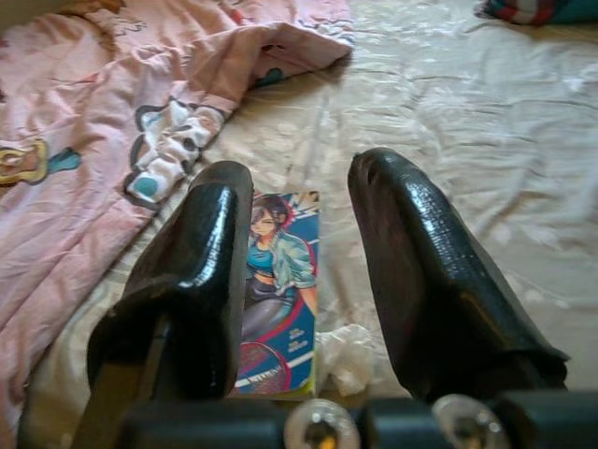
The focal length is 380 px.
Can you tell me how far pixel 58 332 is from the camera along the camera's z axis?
313mm

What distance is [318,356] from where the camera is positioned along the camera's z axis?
293mm

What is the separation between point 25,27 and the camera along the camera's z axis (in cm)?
75.7

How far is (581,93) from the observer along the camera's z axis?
651mm

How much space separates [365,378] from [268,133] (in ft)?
1.175

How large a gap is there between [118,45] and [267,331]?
1.983 feet

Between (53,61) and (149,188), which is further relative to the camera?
(53,61)

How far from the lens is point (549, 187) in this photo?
47.3 centimetres

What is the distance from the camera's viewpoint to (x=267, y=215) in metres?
0.400

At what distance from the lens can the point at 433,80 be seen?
0.676 meters

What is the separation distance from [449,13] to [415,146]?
604 millimetres

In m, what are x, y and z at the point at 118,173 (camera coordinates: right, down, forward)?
(-0.207, -0.053, 0.427)

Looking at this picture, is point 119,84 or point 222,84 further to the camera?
point 222,84

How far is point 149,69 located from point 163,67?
0.024 meters

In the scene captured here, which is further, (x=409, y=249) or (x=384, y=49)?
(x=384, y=49)

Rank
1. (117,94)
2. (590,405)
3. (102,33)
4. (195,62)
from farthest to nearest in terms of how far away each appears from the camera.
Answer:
(102,33)
(195,62)
(117,94)
(590,405)

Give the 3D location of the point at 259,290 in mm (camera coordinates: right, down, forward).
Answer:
(-36, 63, 336)

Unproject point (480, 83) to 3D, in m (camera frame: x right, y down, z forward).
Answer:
(0.327, -0.246, 0.671)

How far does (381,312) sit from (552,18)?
3.458 feet

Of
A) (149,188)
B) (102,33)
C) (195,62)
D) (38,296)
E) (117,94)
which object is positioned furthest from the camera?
(102,33)

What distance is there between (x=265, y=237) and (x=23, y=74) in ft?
1.707

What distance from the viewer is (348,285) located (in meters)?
0.361

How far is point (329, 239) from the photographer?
0.400 metres
